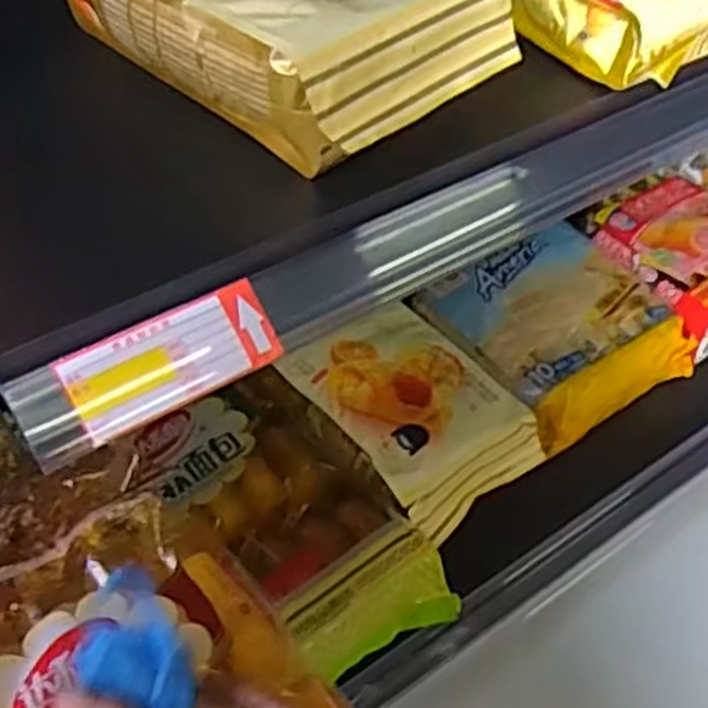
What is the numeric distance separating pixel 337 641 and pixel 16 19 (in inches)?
17.39

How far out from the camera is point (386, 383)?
67.7cm

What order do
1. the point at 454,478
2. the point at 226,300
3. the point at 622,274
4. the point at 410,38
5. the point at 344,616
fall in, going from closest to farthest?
the point at 226,300 < the point at 410,38 < the point at 344,616 < the point at 454,478 < the point at 622,274

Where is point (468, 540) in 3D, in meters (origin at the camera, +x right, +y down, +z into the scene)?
(0.119, 0.194, 0.868)

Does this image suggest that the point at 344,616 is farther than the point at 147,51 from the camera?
Yes

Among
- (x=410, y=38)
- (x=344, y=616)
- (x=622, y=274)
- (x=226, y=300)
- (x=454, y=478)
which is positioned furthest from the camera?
(x=622, y=274)

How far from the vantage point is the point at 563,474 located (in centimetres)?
88.9

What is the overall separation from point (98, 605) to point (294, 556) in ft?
0.771

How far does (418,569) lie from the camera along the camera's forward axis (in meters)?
0.578

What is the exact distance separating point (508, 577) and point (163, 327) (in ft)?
1.441

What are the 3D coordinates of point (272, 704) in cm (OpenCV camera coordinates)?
(-3.3, 14.4, 34.1)

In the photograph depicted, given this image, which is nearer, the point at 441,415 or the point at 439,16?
the point at 439,16

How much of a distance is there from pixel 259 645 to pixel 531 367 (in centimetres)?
37.3

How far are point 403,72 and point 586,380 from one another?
35.1 centimetres

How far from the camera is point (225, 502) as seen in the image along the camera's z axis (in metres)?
0.626

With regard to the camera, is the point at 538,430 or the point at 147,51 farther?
the point at 538,430

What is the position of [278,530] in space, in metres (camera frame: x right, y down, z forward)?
(-0.055, 0.130, 0.617)

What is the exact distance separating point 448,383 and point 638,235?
26.2 centimetres

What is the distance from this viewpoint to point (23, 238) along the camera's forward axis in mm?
531

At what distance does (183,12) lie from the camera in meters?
0.440

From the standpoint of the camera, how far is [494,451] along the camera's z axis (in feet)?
2.149

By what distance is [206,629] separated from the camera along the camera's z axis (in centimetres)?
37.3

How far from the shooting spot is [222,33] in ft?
1.405
